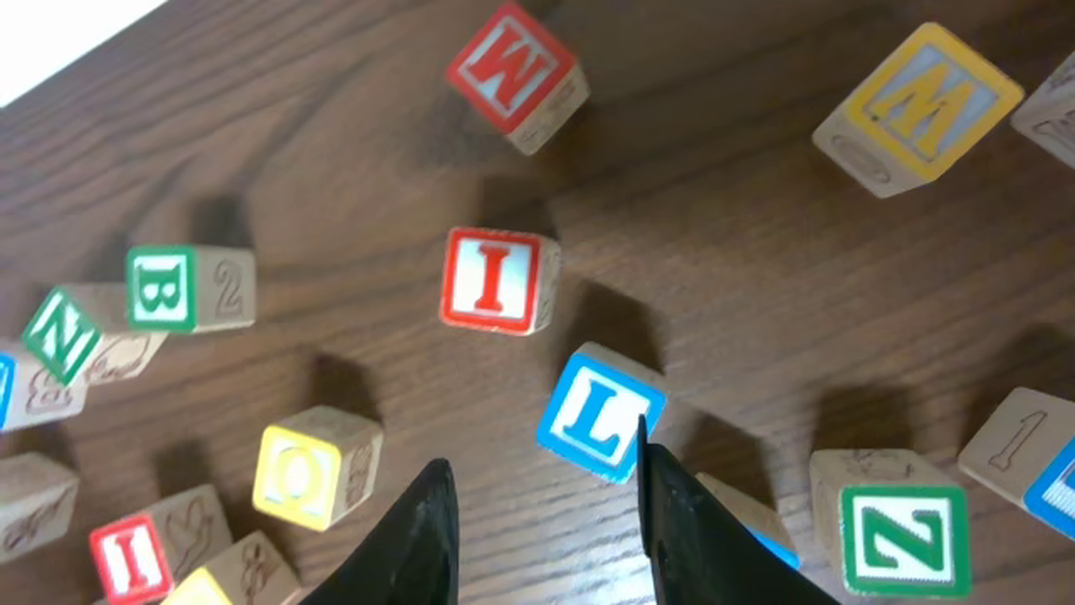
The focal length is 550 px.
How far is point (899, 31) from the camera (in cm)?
16.6
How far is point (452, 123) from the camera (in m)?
0.198
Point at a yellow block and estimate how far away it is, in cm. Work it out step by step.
Position in the image: (296, 479)
Edges: (289, 521), (306, 435)
Size in the image = sqrt((306 - 289)^2 + (521 - 435)^2) = 88 px
Real size ≈ 3.0 cm
Depth = focal length * real size / size in the image = 550 * 3.0 / 88 = 18.8 cm
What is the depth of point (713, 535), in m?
0.064
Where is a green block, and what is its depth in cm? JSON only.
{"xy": [904, 523], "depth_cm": 14.1}
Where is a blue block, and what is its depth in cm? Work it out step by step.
Position in the image: (602, 397)
Edges: (576, 464), (623, 371)
Size in the image = sqrt((623 - 576)^2 + (464 - 371)^2) = 104 px
Real size ≈ 3.1 cm
Depth = focal length * real size / size in the image = 550 * 3.1 / 104 = 16.4 cm
